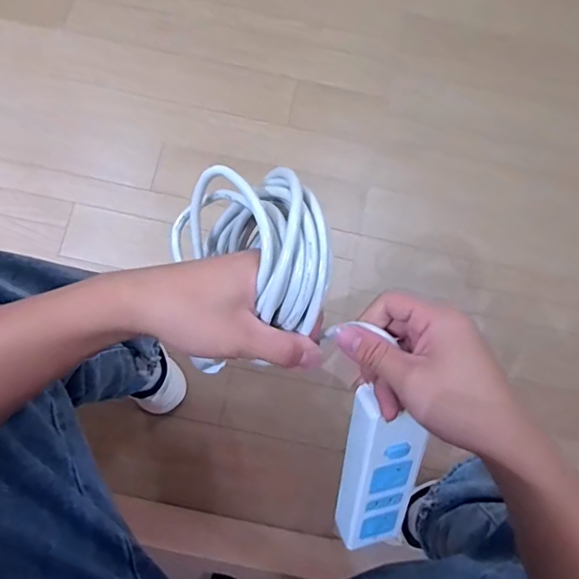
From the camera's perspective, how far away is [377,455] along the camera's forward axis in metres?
0.357

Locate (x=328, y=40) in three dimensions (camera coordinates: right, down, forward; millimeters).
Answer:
(88, -559, 1087)

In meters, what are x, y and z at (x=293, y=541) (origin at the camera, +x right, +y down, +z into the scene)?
(0.006, 0.428, 0.822)

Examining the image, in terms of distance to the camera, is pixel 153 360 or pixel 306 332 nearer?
pixel 306 332

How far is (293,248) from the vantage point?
30.1 centimetres

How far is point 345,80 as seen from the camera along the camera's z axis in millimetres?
1093

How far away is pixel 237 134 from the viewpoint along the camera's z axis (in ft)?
3.256

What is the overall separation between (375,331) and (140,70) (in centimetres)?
96.4

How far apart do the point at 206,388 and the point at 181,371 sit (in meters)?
0.057

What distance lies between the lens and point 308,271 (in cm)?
30.3

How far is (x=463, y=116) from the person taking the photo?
1116mm

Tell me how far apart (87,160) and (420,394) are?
93.1 centimetres

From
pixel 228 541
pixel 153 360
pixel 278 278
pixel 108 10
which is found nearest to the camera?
pixel 278 278

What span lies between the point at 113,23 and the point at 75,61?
124 mm

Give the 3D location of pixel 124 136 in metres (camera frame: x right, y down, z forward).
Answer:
(-0.340, -0.316, 0.996)

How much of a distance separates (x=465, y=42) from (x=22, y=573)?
1215 mm

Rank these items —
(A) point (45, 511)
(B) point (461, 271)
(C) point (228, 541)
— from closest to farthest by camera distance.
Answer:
1. (A) point (45, 511)
2. (C) point (228, 541)
3. (B) point (461, 271)

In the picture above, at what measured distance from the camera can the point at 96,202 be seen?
981 mm

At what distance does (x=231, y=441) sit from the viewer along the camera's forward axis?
2.862ft

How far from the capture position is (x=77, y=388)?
1.564 ft

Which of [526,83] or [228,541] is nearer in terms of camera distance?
[228,541]

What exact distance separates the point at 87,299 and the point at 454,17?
1.110 metres

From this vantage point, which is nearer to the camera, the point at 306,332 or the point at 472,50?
the point at 306,332
